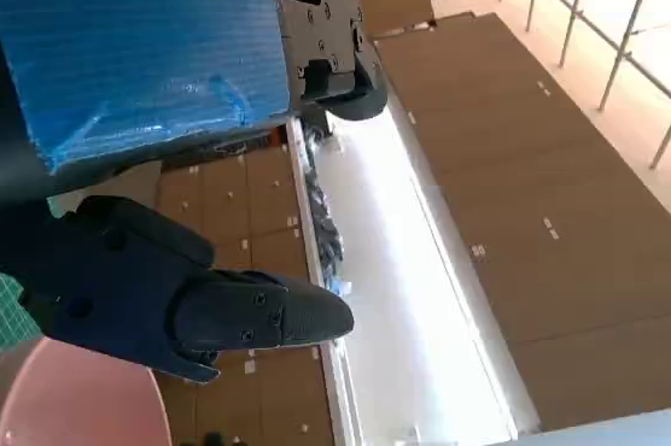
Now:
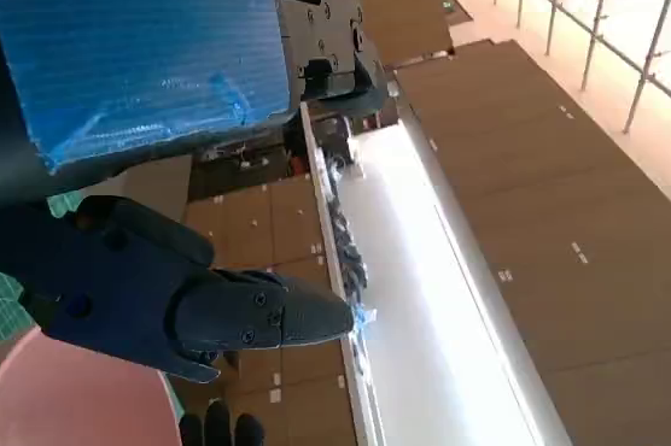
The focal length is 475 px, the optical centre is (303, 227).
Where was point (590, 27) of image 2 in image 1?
[571, 2]
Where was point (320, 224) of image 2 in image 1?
[297, 197]
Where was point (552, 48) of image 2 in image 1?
[532, 23]
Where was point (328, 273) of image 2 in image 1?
[304, 245]
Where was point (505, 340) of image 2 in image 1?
[476, 313]
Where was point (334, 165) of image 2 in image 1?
[312, 137]
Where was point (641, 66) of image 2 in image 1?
[618, 44]
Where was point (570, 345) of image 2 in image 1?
[538, 318]
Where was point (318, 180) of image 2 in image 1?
[295, 151]
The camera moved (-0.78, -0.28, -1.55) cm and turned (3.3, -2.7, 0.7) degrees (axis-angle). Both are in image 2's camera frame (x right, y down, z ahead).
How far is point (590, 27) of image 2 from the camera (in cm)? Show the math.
Match in image 1: (571, 2)
Lens distortion: small
Corrected for the turn = (571, 2) rotated by (-3.3, 2.7, -0.7) degrees = (591, 26)
Disparity in x = 591 − 590 = 1 px, too small to triangulate
Depth by eye ≈ 301.0 cm
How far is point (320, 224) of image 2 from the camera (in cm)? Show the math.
Match in image 1: (297, 197)
Lens distortion: small
Corrected for the turn = (297, 197) rotated by (-3.3, 2.7, -0.7) degrees = (319, 224)
Disparity in x = 319 − 320 = -1 px, too small to triangulate
Depth by eye ≈ 234.5 cm
